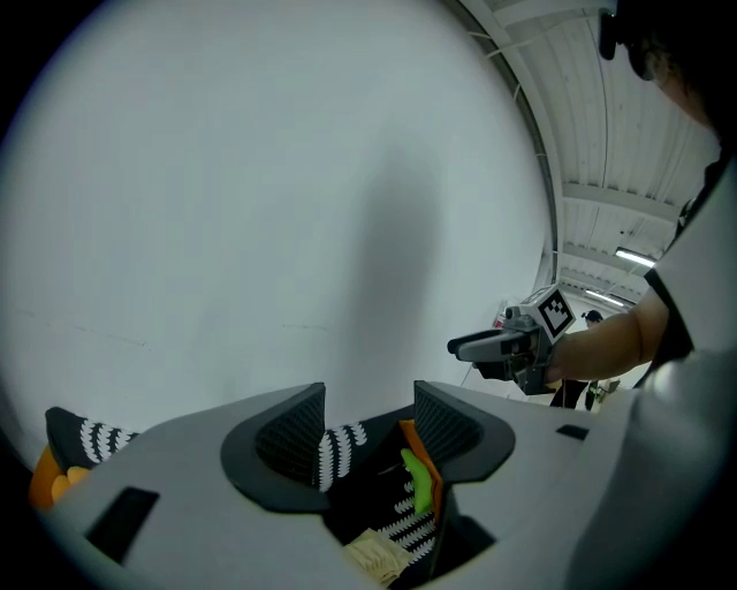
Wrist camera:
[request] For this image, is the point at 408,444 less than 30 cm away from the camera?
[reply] No
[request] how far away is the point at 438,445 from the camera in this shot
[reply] 0.081 m
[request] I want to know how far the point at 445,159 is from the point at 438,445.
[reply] 0.592 m
